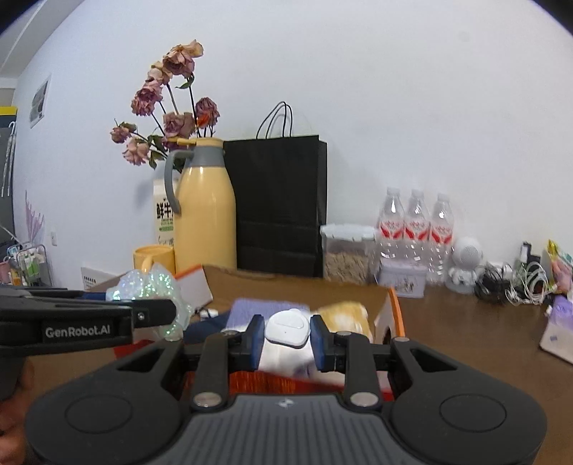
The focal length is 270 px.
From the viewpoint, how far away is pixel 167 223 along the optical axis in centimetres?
63.0

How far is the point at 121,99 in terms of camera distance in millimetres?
846

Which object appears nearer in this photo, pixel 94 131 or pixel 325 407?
pixel 325 407

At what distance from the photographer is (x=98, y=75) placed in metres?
0.88

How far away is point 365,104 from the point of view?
59.9cm

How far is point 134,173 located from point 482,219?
113.1cm

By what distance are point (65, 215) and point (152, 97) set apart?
3.547 ft

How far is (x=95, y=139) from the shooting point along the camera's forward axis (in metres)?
0.93

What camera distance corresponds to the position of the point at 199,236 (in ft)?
1.68

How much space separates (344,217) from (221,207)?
1.023 feet

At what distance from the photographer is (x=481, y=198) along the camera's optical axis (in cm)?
54.0

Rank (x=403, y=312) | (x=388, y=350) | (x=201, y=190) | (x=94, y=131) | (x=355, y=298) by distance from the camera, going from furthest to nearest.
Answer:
(x=94, y=131) → (x=201, y=190) → (x=403, y=312) → (x=355, y=298) → (x=388, y=350)

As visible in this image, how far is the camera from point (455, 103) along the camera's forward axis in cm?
52.1

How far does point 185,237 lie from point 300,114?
0.42 meters

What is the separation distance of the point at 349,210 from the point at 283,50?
49.5 cm

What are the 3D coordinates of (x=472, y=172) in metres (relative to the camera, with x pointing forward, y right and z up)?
(0.539, 0.463, 0.163)

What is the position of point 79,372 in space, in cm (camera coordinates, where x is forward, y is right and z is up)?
(22.3, -26.3, -16.6)

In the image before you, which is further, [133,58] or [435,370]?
[133,58]

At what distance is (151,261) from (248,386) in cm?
38.2

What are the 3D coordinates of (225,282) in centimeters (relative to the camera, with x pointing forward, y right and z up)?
(44.9, -10.6, -8.6)

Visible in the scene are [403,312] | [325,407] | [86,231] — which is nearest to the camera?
[325,407]

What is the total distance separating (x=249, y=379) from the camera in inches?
7.58

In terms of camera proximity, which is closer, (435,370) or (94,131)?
(435,370)
